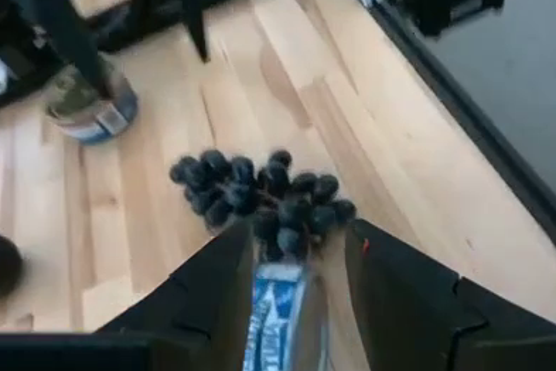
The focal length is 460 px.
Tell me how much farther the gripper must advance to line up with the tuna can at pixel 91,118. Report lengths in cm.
Looks like 31.8 cm.

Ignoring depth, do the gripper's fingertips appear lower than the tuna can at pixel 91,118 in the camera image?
Yes.

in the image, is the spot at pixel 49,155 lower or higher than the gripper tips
In the image, the spot at pixel 49,155 appears higher than the gripper tips.

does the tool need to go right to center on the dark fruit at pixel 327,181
yes

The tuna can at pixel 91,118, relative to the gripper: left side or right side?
My answer: left.

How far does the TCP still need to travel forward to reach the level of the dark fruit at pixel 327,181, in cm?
Approx. 19.0 cm.

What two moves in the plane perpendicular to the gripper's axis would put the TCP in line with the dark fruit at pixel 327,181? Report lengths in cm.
The gripper should go 3.5 cm right and 6.8 cm down.

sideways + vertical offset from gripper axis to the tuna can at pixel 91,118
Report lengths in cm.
The in-plane displacement from the gripper axis to the tuna can at pixel 91,118 amounts to 17.0 cm left and 5.8 cm down.

